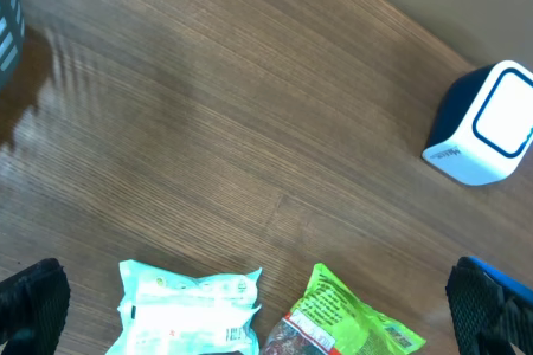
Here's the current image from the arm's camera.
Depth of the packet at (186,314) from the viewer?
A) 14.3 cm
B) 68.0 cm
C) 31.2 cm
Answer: C
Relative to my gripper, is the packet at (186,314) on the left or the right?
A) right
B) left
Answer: B
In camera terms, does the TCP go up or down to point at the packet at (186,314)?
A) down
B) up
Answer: A
